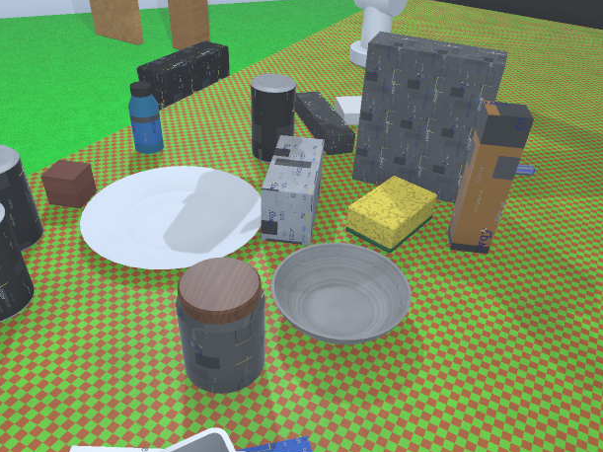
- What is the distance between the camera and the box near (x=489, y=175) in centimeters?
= 57.1
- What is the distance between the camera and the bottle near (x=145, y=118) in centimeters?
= 76.8
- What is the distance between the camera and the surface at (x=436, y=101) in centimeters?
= 65.5
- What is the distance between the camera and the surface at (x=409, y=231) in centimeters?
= 64.5
